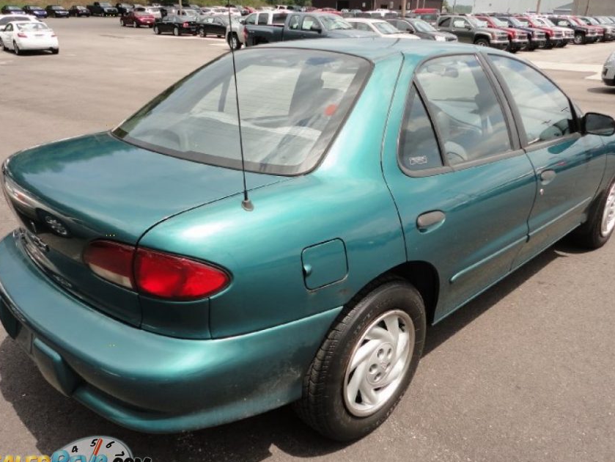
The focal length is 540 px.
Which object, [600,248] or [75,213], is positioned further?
[600,248]

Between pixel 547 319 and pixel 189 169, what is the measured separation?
2459 millimetres

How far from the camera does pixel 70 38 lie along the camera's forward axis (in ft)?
102

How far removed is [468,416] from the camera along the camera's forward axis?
2.52 metres

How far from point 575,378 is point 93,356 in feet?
7.78

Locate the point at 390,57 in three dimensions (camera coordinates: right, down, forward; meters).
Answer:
(0.39, -0.82, 2.58)

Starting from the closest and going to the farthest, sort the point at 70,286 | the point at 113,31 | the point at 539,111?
the point at 70,286
the point at 539,111
the point at 113,31

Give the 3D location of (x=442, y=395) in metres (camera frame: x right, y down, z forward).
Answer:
(0.67, 0.82, 2.66)

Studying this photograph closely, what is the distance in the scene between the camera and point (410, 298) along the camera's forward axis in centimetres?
237

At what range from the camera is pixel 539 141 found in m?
3.24

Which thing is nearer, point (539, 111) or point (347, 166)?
point (347, 166)

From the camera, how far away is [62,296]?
2.12m

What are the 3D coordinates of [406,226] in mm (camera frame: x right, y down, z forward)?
(417, -20, 2267)

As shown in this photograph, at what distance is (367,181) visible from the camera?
86.5 inches

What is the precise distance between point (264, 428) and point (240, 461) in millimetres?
215

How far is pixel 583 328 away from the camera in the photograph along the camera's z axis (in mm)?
3278

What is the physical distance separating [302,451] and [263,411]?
0.44m

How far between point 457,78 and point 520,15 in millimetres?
30232

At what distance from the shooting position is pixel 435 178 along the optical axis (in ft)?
8.10

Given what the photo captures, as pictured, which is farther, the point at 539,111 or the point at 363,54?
the point at 539,111

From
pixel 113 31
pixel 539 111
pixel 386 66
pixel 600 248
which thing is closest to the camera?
pixel 386 66

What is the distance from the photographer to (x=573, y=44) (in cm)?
3227

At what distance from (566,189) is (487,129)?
36.6 inches
